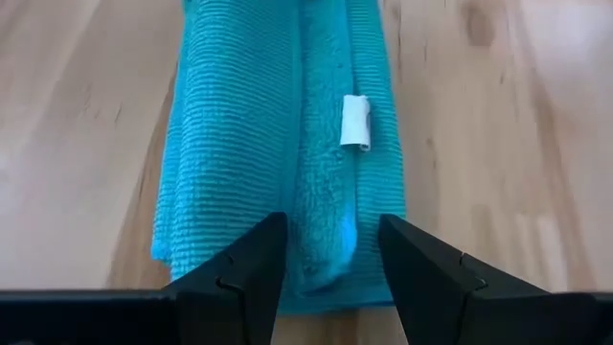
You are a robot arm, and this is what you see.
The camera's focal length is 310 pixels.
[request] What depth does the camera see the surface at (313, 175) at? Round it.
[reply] 11 centimeters
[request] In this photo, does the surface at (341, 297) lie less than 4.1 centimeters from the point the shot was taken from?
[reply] no
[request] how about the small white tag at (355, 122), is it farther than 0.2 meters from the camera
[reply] no
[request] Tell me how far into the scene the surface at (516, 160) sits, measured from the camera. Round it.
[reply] 15 centimeters
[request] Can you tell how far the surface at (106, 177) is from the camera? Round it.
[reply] 12 centimeters
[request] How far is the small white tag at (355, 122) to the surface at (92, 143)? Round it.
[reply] 10 centimeters
